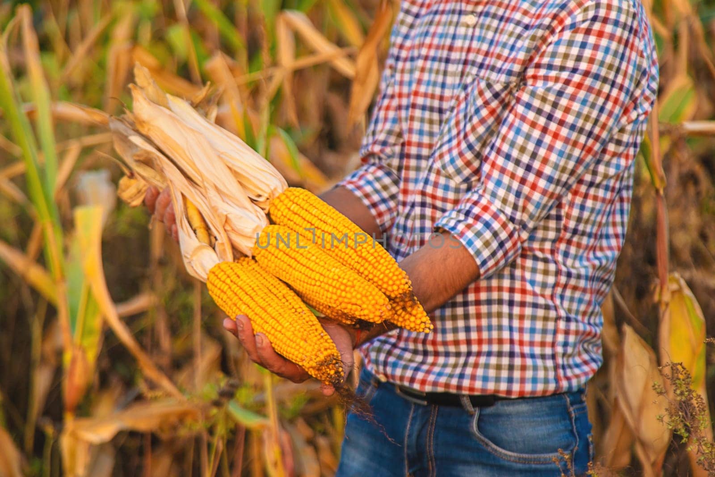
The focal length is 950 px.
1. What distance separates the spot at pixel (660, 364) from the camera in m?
~1.67 m
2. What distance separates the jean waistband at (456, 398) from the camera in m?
~1.40 m
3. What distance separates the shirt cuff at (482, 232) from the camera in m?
~1.28 m
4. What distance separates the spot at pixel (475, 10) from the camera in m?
~1.45 m
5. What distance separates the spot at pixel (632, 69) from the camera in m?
~1.27 m
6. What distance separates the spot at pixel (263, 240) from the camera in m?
~1.29 m
